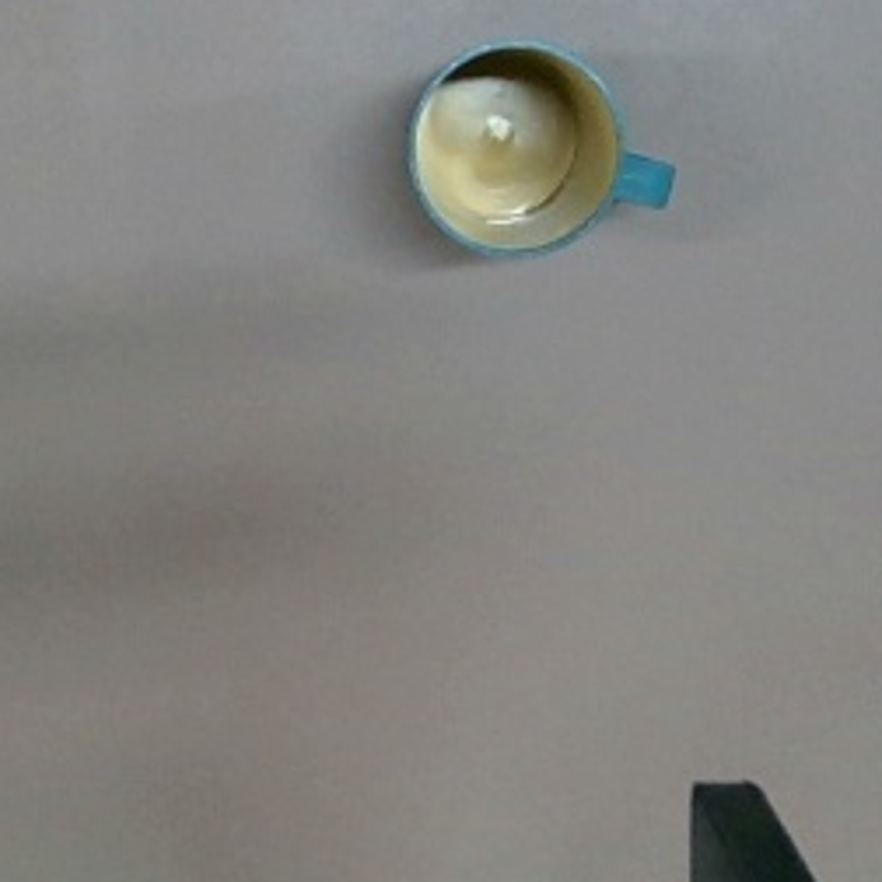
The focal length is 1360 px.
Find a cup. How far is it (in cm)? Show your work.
Pixel: (519, 159)
Edge pixels: (448, 64), (582, 231)
Apparent span = √((582 - 448)² + (231 - 64)²) = 214 px
True span ≈ 9.4 cm
Depth = focal length · true span / apparent span = 1360 · 9.4 / 214 = 59.7 cm
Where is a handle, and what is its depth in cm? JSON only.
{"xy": [642, 183], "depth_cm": 58.1}
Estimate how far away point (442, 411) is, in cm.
62.8
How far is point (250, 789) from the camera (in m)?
0.663
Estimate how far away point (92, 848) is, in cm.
67.0
